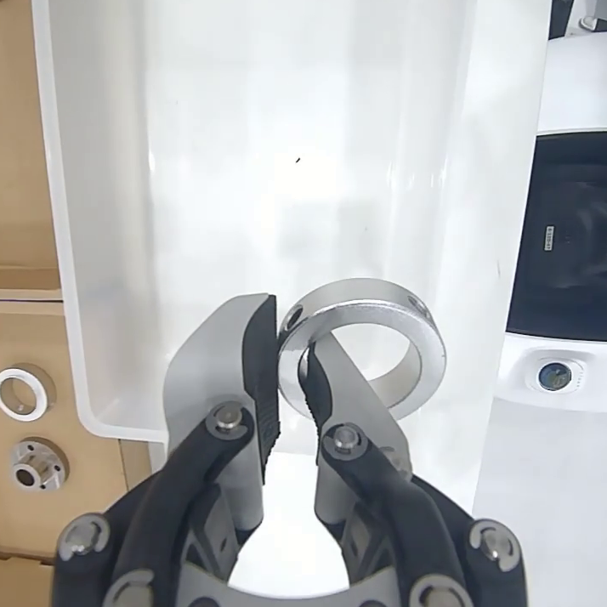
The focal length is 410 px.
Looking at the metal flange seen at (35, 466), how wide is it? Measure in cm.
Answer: Somewhere near 4.8 cm.
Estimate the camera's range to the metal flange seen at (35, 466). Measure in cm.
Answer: The camera is 35.7 cm from the metal flange seen at (35, 466).
